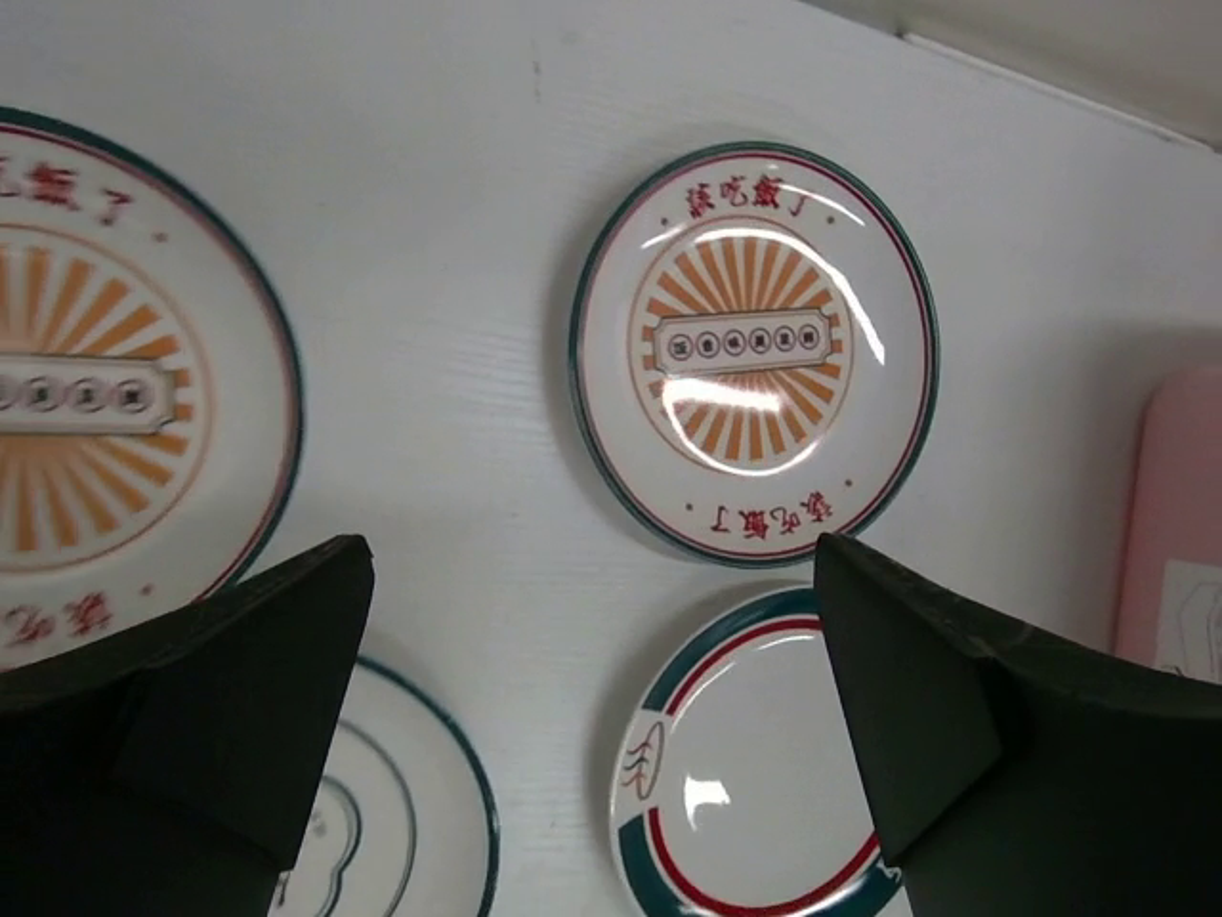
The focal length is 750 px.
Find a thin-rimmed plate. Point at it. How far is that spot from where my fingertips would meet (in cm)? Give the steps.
Where the fingertips would meet: pixel (587, 550), depth ≈ 14.9 cm
Thin-rimmed plate: pixel (753, 339), depth ≈ 33.1 cm
Forward = object depth - fingertip depth = 33.1 - 14.9 = 18.2 cm
Right of the fingertips ≈ 6.6 cm
Down from the fingertips ≈ -7.4 cm
Straight-line distance = √(forward² + right² + down²) = √(18.2² + 6.6² + (-7.4)²) = 20.7 cm
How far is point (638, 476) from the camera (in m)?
0.316
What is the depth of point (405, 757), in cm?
28.9
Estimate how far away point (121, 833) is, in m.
0.076
